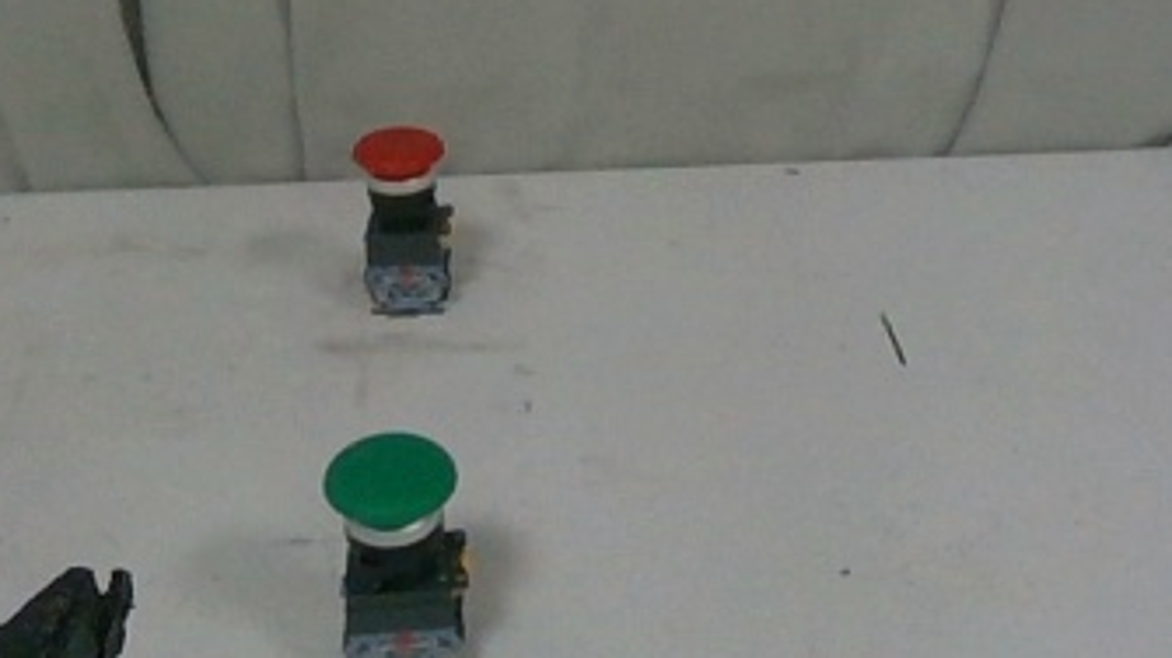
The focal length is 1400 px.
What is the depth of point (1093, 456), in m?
0.517
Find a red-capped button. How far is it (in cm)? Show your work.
Position in the image: (393, 155)
Endpoints: (355, 154), (442, 154)
Apparent span = 442 - 355 = 87 px
True span ≈ 3.6 cm
Distance from the camera = focal length × true span / apparent span = 1400 × 3.6 / 87 = 57.9 cm
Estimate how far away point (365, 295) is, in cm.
62.3
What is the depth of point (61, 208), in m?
0.701
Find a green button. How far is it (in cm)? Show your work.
Position in the image: (386, 481)
Endpoints: (329, 505), (449, 456)
Apparent span = √((449 - 329)² + (505 - 456)²) = 130 px
True span ≈ 3.8 cm
Distance from the camera = focal length × true span / apparent span = 1400 × 3.8 / 130 = 40.9 cm
